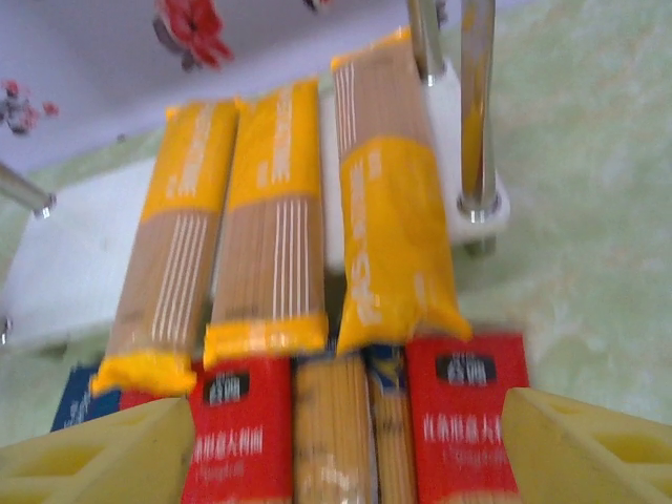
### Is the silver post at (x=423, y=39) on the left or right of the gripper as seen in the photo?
Right, that's it.

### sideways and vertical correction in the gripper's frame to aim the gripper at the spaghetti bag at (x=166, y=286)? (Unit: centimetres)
Shift 13.8 centimetres to the left and 8.6 centimetres down.

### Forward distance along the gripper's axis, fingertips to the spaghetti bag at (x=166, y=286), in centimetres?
21.1 centimetres in the pointing direction.

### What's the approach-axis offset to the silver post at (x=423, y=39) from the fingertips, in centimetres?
Roughly 32.7 centimetres ahead of the tips.

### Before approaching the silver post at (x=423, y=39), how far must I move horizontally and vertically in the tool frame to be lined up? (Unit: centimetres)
The sideways and vertical offset from the gripper's axis to the silver post at (x=423, y=39) is 7.1 centimetres to the right and 9.3 centimetres up.

